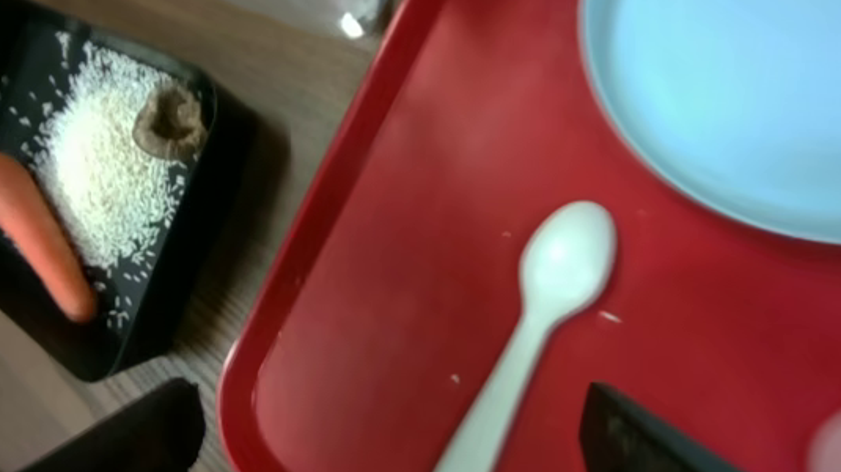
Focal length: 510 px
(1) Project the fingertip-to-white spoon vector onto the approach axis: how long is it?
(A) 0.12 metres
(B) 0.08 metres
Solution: (A)
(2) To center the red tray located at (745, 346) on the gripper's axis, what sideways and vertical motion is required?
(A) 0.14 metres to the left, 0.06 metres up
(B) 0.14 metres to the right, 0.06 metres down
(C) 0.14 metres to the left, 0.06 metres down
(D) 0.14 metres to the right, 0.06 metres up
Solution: (B)
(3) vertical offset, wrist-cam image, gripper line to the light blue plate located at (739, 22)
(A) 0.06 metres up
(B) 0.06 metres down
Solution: (A)
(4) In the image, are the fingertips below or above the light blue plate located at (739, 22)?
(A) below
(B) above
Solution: (A)
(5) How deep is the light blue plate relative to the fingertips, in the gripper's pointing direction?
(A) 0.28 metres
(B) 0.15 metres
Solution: (B)
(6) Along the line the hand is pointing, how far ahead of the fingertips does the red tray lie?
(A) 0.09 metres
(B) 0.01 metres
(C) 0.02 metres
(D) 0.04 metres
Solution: (A)
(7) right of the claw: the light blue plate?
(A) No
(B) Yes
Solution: (B)
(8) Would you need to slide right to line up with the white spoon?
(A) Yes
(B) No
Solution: (A)
